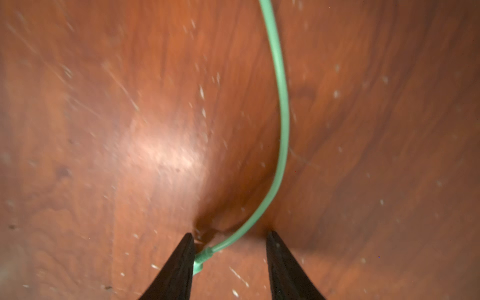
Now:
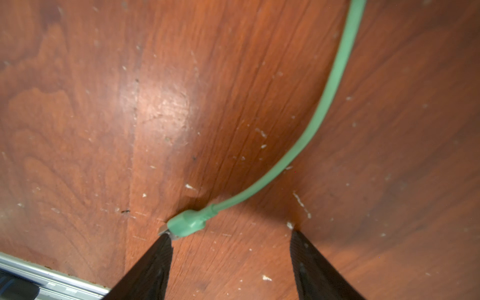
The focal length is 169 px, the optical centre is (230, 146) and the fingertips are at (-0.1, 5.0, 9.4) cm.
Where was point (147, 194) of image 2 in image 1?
[124, 273]
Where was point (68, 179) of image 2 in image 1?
[66, 265]
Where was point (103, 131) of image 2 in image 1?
[92, 231]
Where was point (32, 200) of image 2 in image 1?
[36, 282]
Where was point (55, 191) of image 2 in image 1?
[55, 274]
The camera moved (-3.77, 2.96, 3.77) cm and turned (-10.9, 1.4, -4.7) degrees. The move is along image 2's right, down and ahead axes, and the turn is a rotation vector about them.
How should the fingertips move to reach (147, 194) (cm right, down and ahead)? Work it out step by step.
Same point in image 1: (124, 273)
Lens distortion: small, but non-square pixels can throw off triangulation
Estimated depth: about 9.2 cm
Right of the camera = (x - centre x) * depth / focal length = (147 - 230) * 9.2 / 169 = -4.5 cm
Down from the camera = (y - centre y) * depth / focal length = (194 - 146) * 9.2 / 169 = 2.6 cm
Offset = (right, down, depth) - fingertips = (-4.5, 2.6, 9.2) - (-0.1, 5.0, 9.4) = (-4.4, -2.4, -0.2) cm
Between the fingers? no
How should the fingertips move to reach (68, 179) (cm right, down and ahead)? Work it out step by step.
Same point in image 1: (66, 265)
Lens distortion: small, but non-square pixels can throw off triangulation
Estimated depth: about 9.5 cm
Right of the camera = (x - centre x) * depth / focal length = (68 - 230) * 9.5 / 169 = -9.1 cm
Down from the camera = (y - centre y) * depth / focal length = (179 - 146) * 9.5 / 169 = 1.9 cm
Offset = (right, down, depth) - fingertips = (-9.1, 1.9, 9.5) - (-0.1, 5.0, 9.4) = (-9.0, -3.1, 0.1) cm
Between the fingers? no
